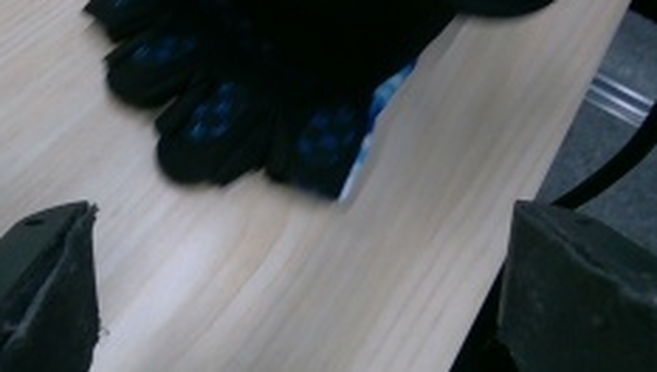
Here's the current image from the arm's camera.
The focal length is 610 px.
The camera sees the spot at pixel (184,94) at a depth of 164 mm.
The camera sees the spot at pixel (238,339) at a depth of 134 mm.
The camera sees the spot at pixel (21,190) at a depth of 140 mm.
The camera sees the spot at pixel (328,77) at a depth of 176 mm.
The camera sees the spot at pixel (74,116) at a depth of 155 mm.
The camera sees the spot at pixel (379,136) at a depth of 177 mm.
